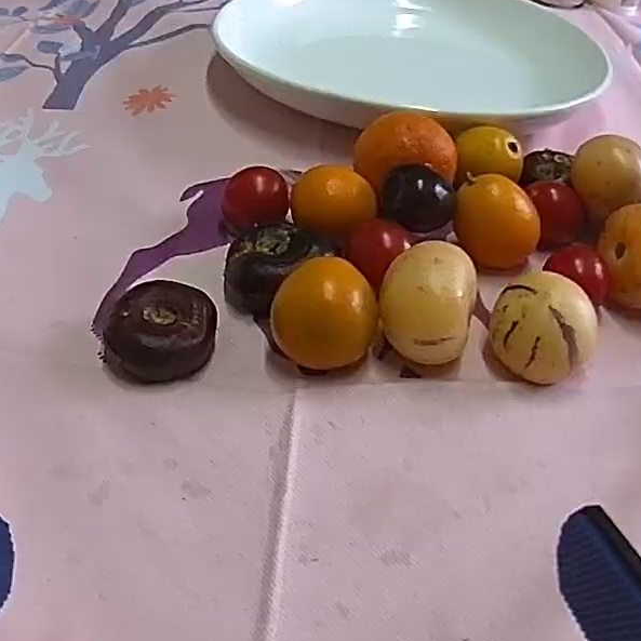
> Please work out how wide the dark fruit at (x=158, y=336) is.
1.6 inches
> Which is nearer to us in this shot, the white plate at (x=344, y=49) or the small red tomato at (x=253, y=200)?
the small red tomato
